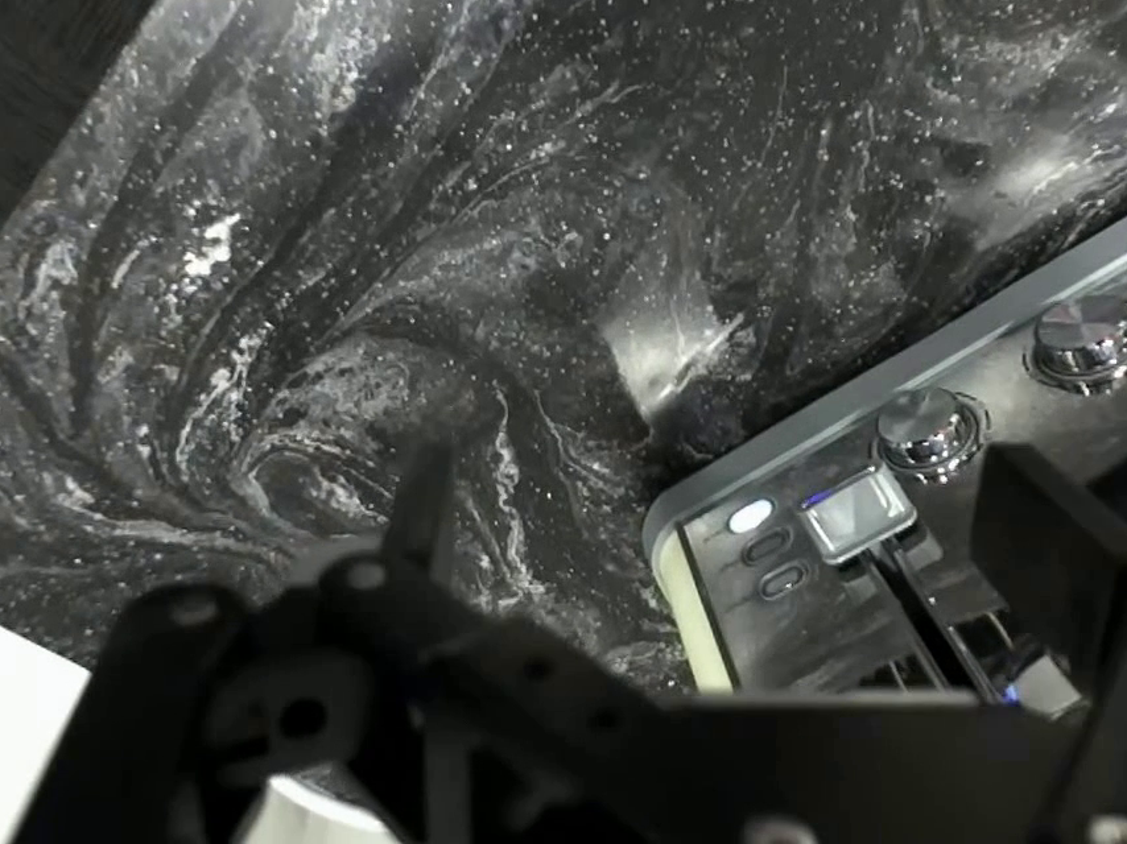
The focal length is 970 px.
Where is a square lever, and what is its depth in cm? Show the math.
Pixel: (855, 516)
Opposite edges: (813, 539), (903, 490)
Size in pixels = √((903 - 813)² + (539 - 490)²) = 102 px
Physical size ≈ 3.1 cm
Depth = focal length · physical size / size in pixels = 970 · 3.1 / 102 = 29.5 cm
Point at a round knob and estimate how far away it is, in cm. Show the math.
Pixel: (927, 427)
Opposite edges: (923, 389), (937, 469)
Size in pixels = √((937 - 923)² + (469 - 389)²) = 81 px
Physical size ≈ 2.7 cm
Depth = focal length · physical size / size in pixels = 970 · 2.7 / 81 = 32.3 cm
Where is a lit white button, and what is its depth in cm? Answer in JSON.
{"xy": [751, 516], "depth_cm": 34.8}
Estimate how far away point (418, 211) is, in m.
0.328
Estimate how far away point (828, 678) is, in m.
0.297
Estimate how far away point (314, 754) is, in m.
0.116
